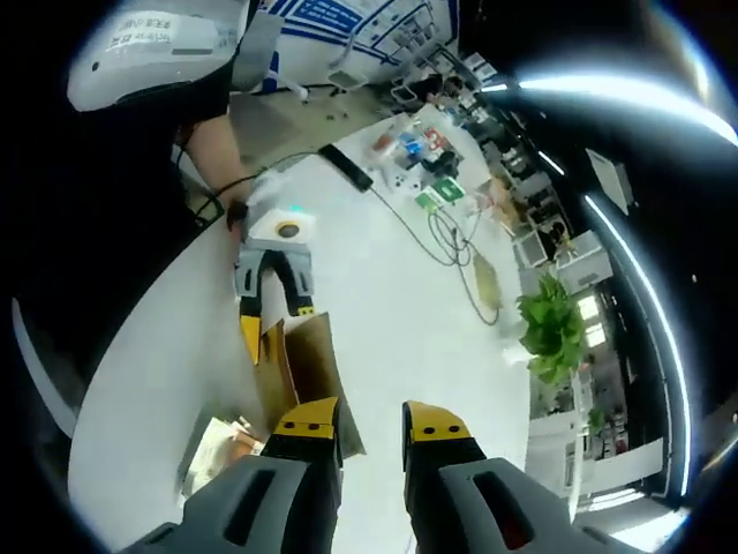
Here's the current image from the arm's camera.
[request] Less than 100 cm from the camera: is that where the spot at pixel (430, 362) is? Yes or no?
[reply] yes
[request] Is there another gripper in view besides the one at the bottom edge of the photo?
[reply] Yes, there is.
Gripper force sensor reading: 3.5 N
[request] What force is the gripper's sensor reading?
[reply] 3.5 N
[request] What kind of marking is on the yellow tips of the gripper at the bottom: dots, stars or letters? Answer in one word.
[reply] Dots
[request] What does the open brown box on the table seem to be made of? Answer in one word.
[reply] Cardboard
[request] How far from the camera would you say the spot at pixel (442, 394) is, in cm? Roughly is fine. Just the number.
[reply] 48
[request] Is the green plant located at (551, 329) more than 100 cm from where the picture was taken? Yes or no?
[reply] no
